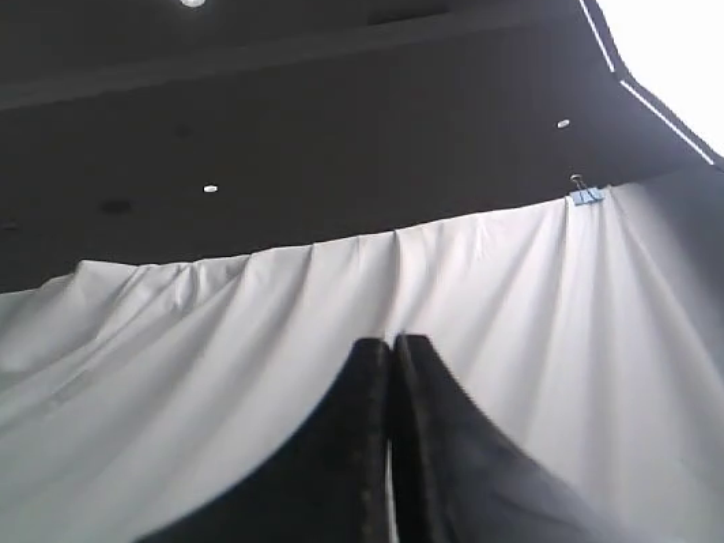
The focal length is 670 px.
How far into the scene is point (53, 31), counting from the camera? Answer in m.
1.724 metres.
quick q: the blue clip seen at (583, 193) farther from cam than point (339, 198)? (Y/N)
N.
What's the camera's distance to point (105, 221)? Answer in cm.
218.4 centimetres.
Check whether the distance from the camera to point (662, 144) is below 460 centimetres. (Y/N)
Y.
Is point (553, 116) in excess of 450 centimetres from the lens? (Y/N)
N.
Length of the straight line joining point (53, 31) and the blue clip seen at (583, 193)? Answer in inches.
55.7 inches.
